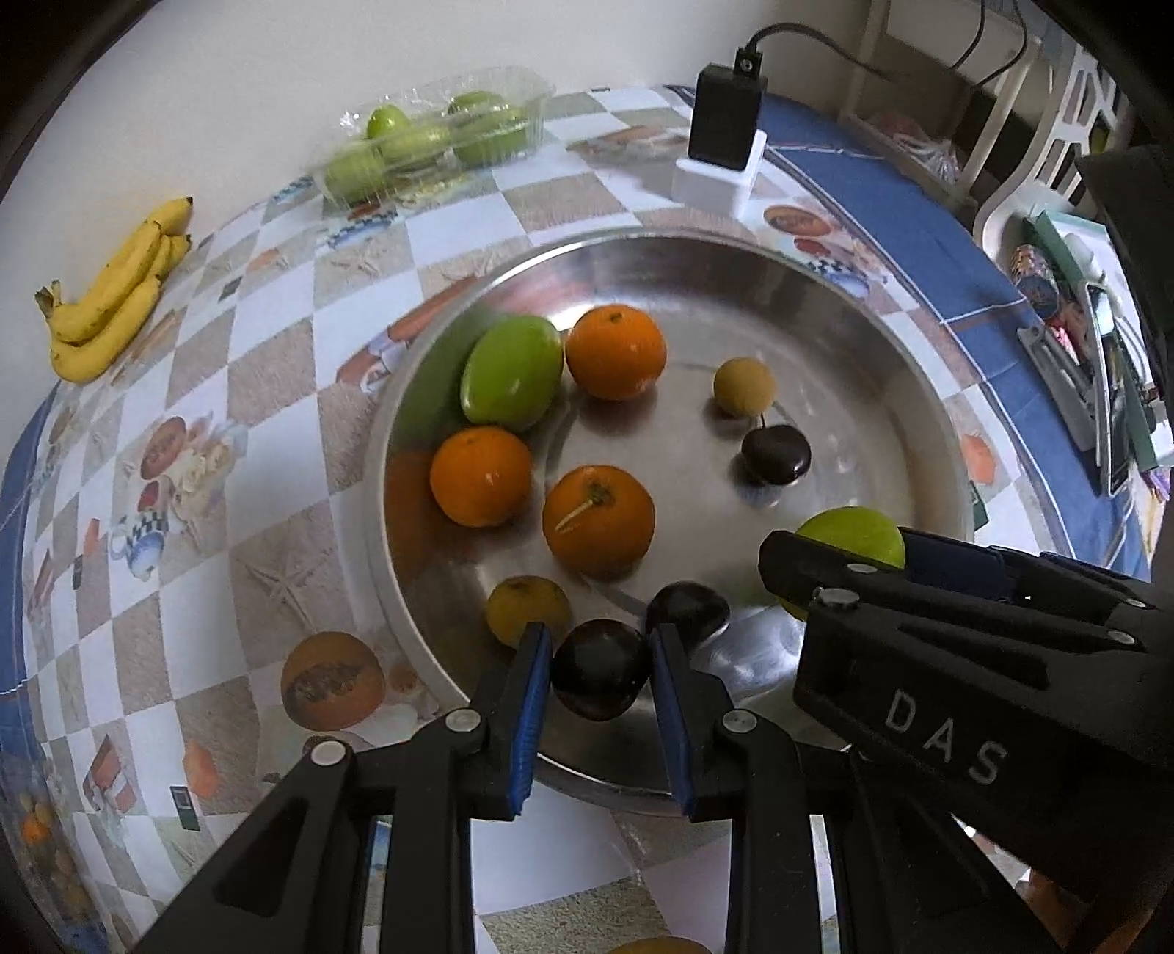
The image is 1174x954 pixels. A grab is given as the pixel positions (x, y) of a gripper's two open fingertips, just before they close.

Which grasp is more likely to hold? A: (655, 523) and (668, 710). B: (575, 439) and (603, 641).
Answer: B

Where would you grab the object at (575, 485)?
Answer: [[594, 434], [594, 647]]

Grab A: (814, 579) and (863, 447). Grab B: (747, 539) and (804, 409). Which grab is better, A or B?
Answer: B

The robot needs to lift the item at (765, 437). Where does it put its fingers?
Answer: [[723, 509], [814, 427]]

